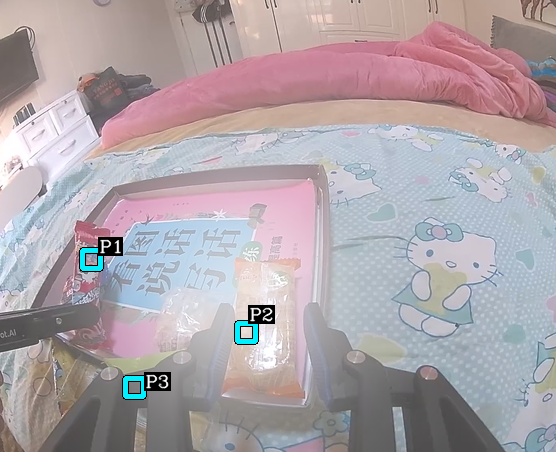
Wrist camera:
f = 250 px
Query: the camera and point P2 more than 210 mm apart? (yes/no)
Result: no
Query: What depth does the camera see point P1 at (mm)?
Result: The camera is separated from point P1 by 172 mm.
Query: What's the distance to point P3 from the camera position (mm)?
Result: In camera coordinates, point P3 has a depth of 58 mm.
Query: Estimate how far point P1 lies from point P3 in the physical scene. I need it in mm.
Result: The segment joining point P3 and point P1 has a length of 166 mm.
